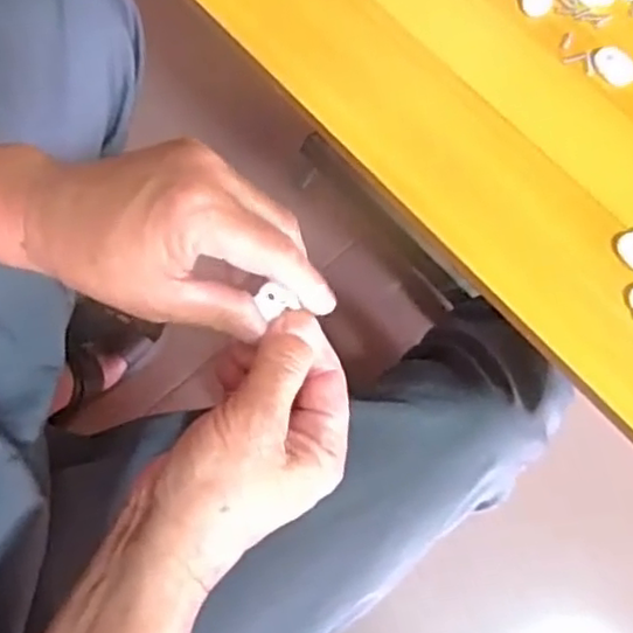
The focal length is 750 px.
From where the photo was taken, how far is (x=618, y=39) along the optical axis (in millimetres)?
417

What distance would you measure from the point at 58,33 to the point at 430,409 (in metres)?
0.365

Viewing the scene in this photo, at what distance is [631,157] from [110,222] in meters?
0.274

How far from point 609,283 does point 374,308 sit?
517 mm

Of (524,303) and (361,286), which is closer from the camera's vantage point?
(524,303)

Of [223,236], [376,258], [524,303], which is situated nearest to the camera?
[223,236]

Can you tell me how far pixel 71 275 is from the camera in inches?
12.75

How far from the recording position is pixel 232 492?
309 millimetres

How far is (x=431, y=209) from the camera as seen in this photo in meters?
0.400

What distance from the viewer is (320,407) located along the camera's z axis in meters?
0.352

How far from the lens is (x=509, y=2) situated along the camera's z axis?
0.423 metres

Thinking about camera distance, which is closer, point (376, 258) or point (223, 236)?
point (223, 236)

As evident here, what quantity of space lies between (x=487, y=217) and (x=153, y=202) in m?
0.182

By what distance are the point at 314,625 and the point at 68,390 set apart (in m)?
0.441

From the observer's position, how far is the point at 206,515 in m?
0.308

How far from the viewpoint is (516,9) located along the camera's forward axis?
0.423 metres

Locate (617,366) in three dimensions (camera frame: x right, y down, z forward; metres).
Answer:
(0.146, 0.023, 0.383)

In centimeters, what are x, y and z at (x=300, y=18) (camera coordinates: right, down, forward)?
(-0.9, -16.9, 41.5)

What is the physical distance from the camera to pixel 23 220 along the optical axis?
319 millimetres

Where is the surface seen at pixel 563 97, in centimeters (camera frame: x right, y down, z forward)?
(13.4, -12.0, 41.4)

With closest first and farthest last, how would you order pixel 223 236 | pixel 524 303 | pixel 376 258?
1. pixel 223 236
2. pixel 524 303
3. pixel 376 258

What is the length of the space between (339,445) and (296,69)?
20.6 centimetres
